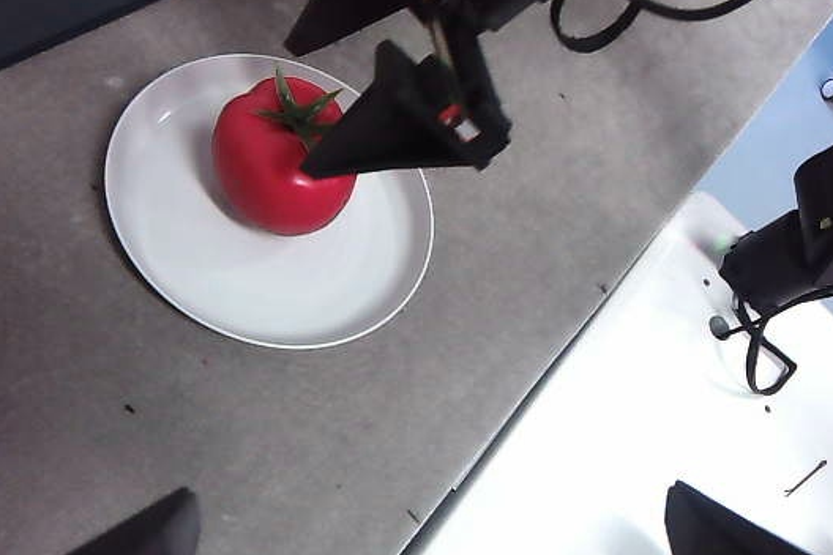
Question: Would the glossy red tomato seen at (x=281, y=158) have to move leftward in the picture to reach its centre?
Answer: no

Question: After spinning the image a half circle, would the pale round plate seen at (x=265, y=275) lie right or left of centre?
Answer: right

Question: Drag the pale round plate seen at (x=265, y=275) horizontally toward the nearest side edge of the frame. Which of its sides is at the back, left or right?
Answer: right

